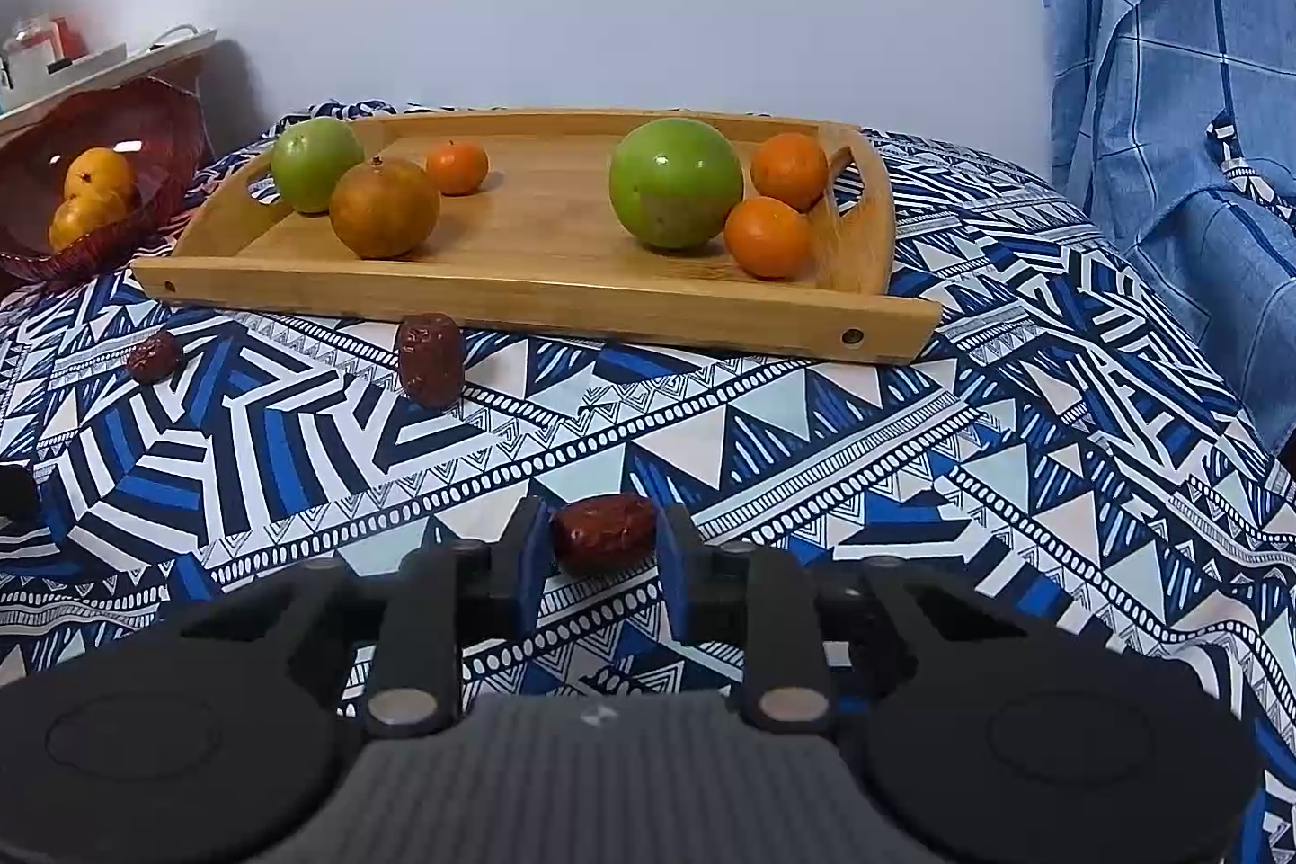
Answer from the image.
Split the photo with one vertical cut so the small orange at (767, 235) and the dark date at (427, 341) land in different parts: is the dark date at (427, 341) in the right or left part?
a) left b) right
a) left

Would 'it's to the left of the dark date at (427, 341)' be a correct hint for locating the small orange at (767, 235) in this photo?
a) yes b) no
b) no

